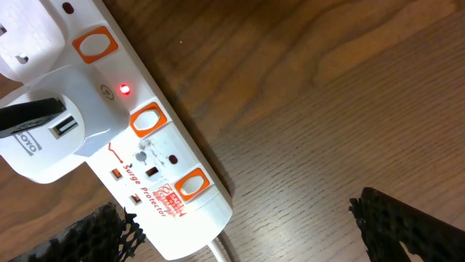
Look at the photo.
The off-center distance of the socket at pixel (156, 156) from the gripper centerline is 5 cm left.
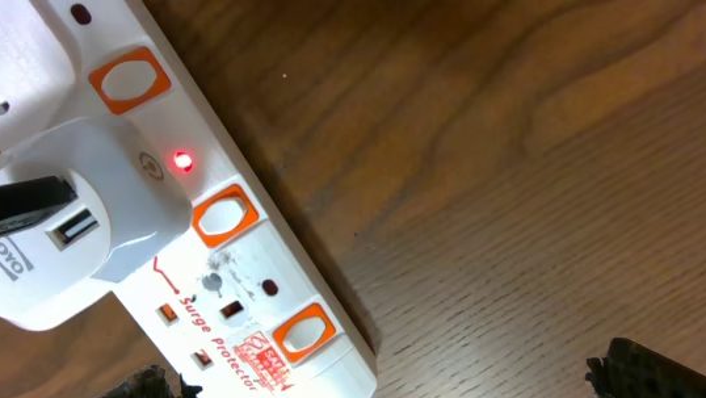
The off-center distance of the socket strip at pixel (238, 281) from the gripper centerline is 5 cm left.
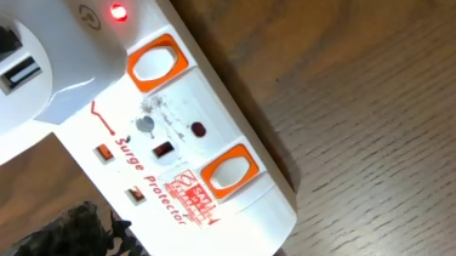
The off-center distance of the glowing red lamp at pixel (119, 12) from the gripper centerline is 6 cm left.
